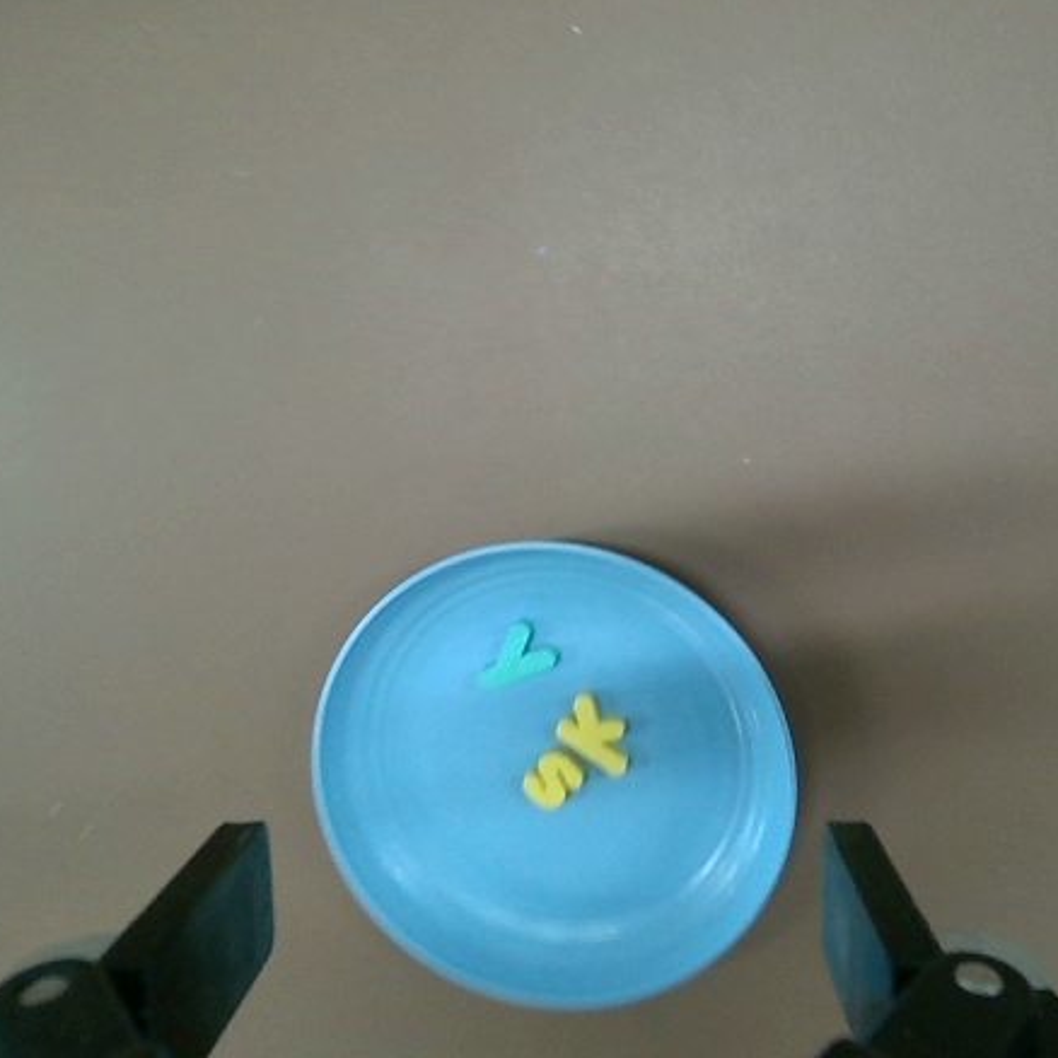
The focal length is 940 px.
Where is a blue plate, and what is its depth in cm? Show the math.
Position in the image: (597, 899)
Edges: (315, 774), (793, 774)
Size in the image = 793 − 315 = 478 px
Physical size ≈ 19.5 cm
Distance = focal length × physical size / size in the image = 940 × 19.5 / 478 = 38.3 cm
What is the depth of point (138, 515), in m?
0.41
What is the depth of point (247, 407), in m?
0.40
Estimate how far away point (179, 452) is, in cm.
40.2
